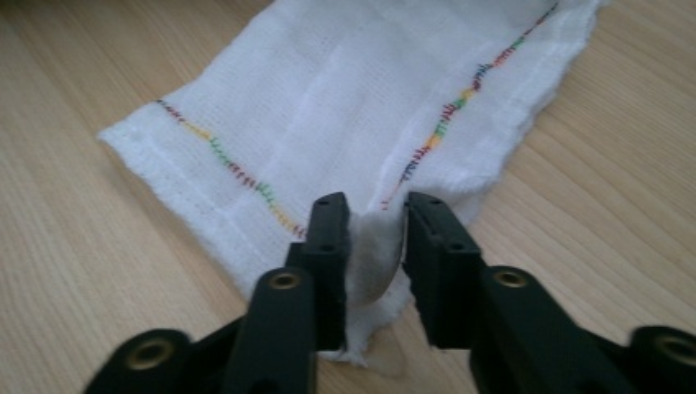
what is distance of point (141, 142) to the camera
Approx. 0.141 meters
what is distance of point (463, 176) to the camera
Approx. 0.143 meters
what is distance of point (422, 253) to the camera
Approx. 0.082 meters
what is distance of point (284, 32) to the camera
Approx. 0.175 meters
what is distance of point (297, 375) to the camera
Approx. 0.048 meters
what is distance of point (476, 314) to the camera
Approx. 0.071 meters
